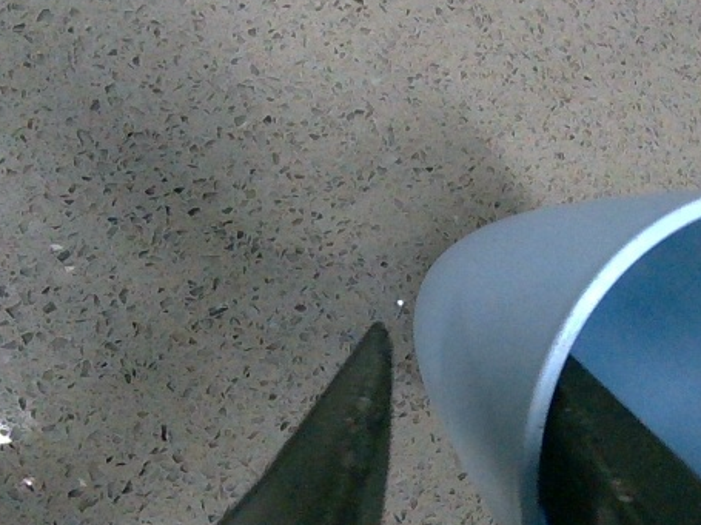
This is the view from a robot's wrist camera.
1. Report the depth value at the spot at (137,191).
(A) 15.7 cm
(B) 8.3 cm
A
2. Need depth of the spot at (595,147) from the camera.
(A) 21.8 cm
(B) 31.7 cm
A
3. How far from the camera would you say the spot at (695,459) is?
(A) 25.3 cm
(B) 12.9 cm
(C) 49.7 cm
B
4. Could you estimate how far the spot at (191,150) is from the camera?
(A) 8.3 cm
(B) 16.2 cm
B
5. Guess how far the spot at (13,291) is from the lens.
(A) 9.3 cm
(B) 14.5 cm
B
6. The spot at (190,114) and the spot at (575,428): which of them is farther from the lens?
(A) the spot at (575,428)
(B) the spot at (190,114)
B
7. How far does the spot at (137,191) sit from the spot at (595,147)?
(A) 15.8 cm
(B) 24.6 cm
A
